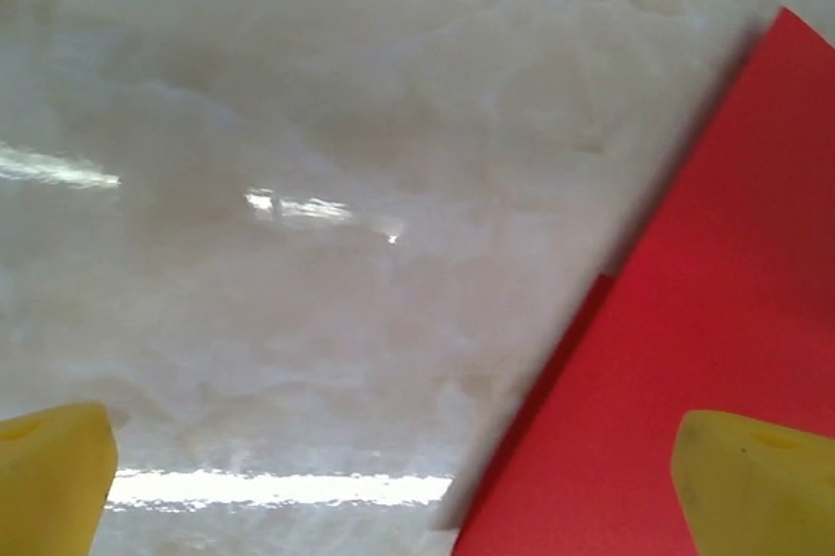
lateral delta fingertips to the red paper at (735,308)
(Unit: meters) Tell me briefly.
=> Best guess: 0.12 m to the right.
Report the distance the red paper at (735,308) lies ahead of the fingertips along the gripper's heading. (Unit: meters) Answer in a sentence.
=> The red paper at (735,308) is 0.09 m ahead.
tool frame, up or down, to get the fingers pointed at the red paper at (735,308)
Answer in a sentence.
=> It's down.
